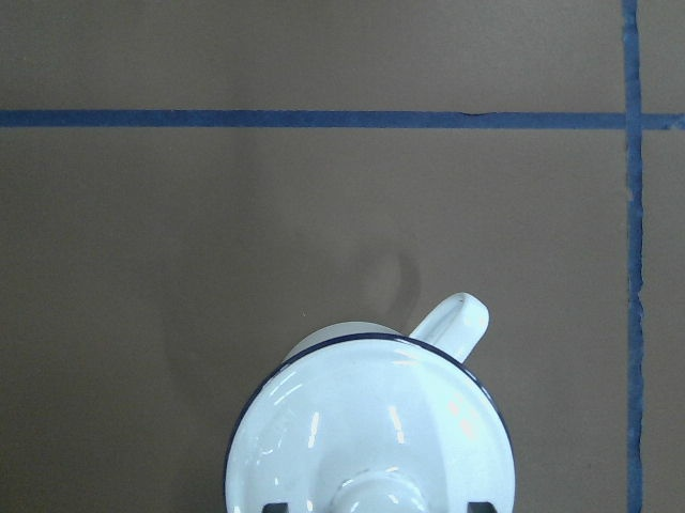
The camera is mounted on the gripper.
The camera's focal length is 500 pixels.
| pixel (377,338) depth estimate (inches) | 7.2 |
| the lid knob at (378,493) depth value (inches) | 6.3 |
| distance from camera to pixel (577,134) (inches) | 11.6 |
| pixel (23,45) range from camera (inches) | 11.2 |
